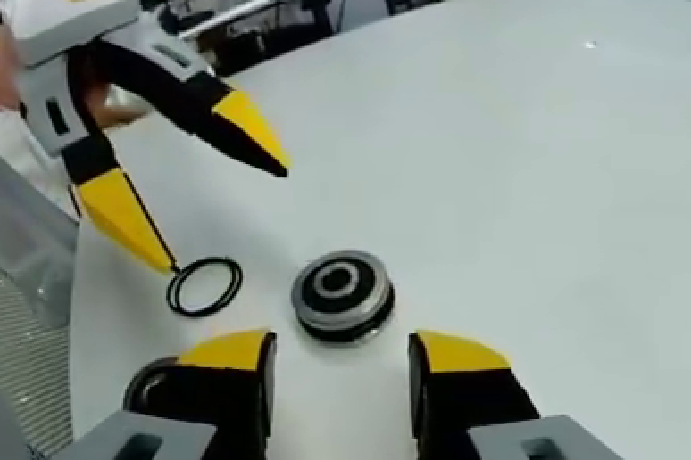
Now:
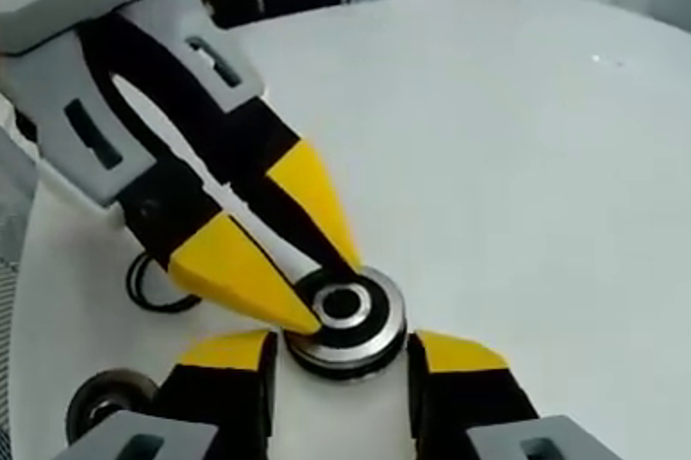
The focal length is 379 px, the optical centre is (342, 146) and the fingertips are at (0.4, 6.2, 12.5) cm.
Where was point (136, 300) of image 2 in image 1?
[176, 310]
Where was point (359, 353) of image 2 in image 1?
[352, 314]
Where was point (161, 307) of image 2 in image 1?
[197, 312]
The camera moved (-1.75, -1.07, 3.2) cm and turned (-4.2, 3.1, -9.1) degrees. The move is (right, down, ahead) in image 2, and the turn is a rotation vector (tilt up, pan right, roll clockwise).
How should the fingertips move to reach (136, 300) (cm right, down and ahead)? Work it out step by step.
In image 1: (176, 310)
Lens distortion: too large to triangulate
Estimated depth ≈ 13.9 cm
Right of the camera ≈ -9.0 cm
Down from the camera ≈ 6.8 cm
Offset = (right, down, depth) - fingertips = (-9.0, 6.8, 13.9) - (0.4, 6.2, 12.5) = (-9.4, 0.6, 1.4) cm
Between the fingers? no
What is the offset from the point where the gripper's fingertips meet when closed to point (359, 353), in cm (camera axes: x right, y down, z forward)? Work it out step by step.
In image 1: (352, 314)
Lens distortion: too large to triangulate
Estimated depth ≈ 10.3 cm
Right of the camera ≈ 0.5 cm
Down from the camera ≈ 6.3 cm
Offset = (right, down, depth) - fingertips = (0.5, 6.3, 10.3) - (0.4, 6.2, 12.5) = (0.1, 0.1, -2.2) cm
Between the fingers? yes
